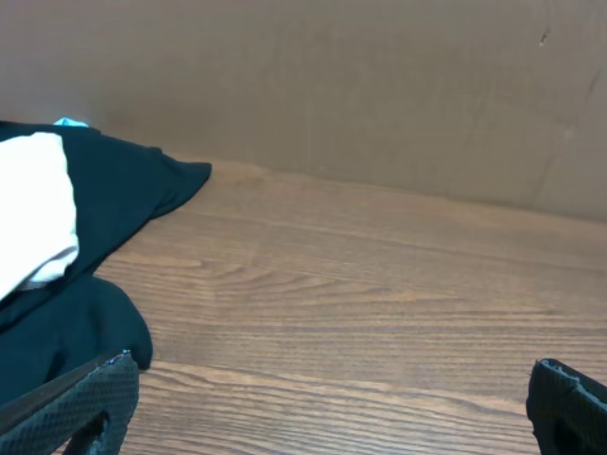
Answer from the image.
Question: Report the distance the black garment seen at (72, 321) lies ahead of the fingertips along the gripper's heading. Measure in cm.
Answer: 15.8 cm

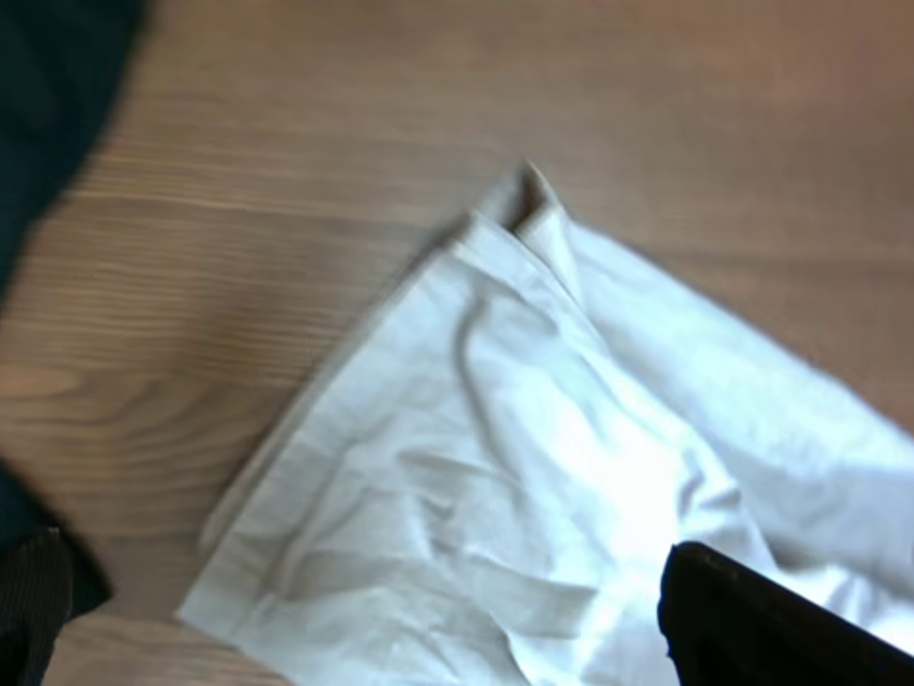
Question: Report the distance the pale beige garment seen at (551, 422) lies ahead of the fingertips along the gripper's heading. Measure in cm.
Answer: 20.0 cm

